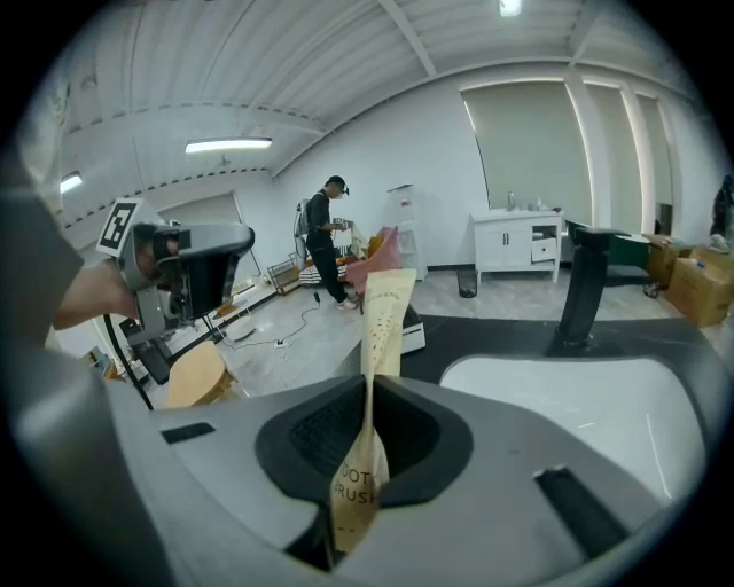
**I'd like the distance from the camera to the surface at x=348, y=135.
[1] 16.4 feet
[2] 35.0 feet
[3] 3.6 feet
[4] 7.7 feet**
[4]

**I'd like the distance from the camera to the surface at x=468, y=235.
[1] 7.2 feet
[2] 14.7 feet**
[1]

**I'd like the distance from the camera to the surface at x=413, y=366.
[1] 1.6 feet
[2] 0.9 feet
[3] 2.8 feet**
[2]

